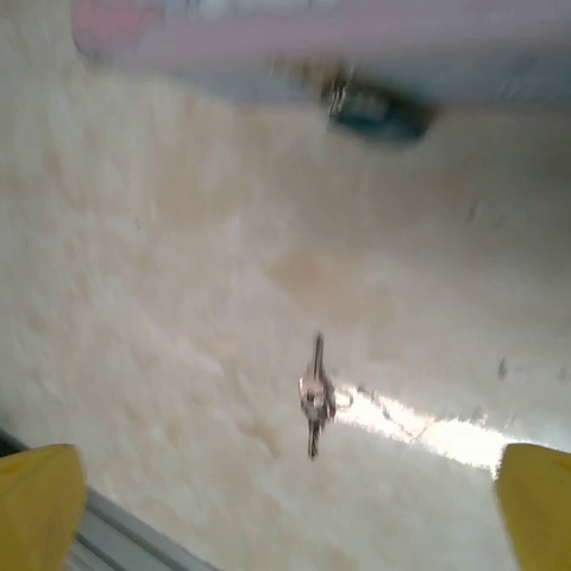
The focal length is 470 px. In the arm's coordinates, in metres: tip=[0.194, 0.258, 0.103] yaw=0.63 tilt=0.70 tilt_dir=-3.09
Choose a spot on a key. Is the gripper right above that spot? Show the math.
Key: pixel (314, 394)
Spot straight below the gripper: (439, 367)
Gap right in the image ≈ -0.053 m
Gap up in the image ≈ -0.020 m
Image right, in the arm's axes = (cos(yaw), sin(yaw)) = (cos(0.63), sin(0.63)) = (0.808, 0.589)
Image up, in the arm's axes = (-sin(yaw), cos(yaw)) = (-0.589, 0.808)
Move = gap right × image right + gap up × image up = -0.053 × (0.808, 0.589) + (-0.020) × (-0.589, 0.808) = (-0.031, -0.047) m
Goal = tip + move = (0.194, 0.258) + (-0.031, -0.047) = (0.163, 0.211) m
Distance to move = √((-0.031)² + (-0.047)²) = 0.056 m
Lined up (within 0.02 m)? 0.056 ≥ 0.02, so no
